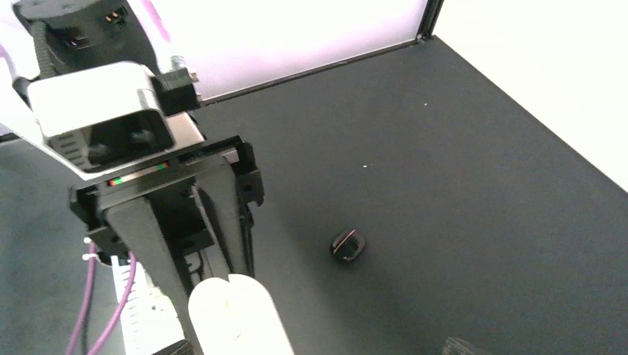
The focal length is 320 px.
[request] which of point (189, 211) and point (152, 145) does the camera see from farther away
Answer in JSON.
[reply] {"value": "point (189, 211)"}
[request] What's the camera depth reading for point (414, 163)? Answer in mm. Answer in JSON.
[reply] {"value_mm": 598}
[request] Which of point (504, 203) and point (332, 284) is at the greater distance from the camera? Answer in JSON.
[reply] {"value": "point (504, 203)"}
[request] quick check: point (274, 73) or point (235, 106) closer to cam? Answer in JSON.
[reply] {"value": "point (235, 106)"}
[request] I want to know how far point (189, 211) is from point (152, 145). Answer in mm. Answer in JSON.
[reply] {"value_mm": 55}
